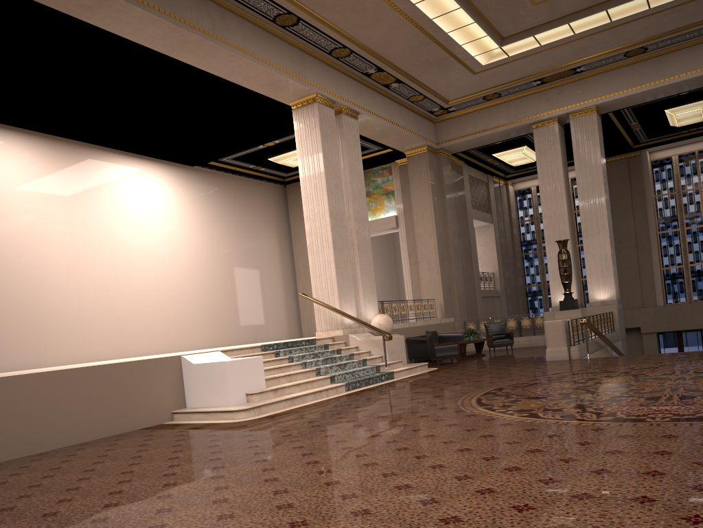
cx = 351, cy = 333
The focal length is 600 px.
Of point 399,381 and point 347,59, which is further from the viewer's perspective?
point 347,59

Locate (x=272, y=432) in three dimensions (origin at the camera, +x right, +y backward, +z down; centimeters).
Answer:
(-90, -690, 113)

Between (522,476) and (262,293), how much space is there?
54.8ft

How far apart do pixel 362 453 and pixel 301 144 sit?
10156 millimetres

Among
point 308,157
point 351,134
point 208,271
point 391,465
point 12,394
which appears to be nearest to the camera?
point 391,465

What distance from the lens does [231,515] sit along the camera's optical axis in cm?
378

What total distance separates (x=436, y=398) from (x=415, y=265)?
11665mm

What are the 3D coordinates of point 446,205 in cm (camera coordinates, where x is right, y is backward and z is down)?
(296, -1884, -397)

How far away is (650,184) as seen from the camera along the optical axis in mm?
21832

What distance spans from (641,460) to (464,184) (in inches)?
703

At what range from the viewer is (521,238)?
25.0m

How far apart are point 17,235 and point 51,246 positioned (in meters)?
0.78

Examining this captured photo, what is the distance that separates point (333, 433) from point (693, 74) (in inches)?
563

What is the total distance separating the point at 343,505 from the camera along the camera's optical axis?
3718mm

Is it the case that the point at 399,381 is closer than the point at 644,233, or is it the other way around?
the point at 399,381

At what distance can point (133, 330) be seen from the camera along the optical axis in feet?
51.1

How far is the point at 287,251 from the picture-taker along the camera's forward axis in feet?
70.0

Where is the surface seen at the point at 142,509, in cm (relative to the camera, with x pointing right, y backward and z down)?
(-144, -416, 121)

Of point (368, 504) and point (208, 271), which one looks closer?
point (368, 504)

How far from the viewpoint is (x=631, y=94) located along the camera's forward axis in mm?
15755

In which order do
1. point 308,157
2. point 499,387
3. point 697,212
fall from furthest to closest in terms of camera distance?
point 697,212 > point 308,157 > point 499,387

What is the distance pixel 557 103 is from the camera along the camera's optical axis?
16.7 m

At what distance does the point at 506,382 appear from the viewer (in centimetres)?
936
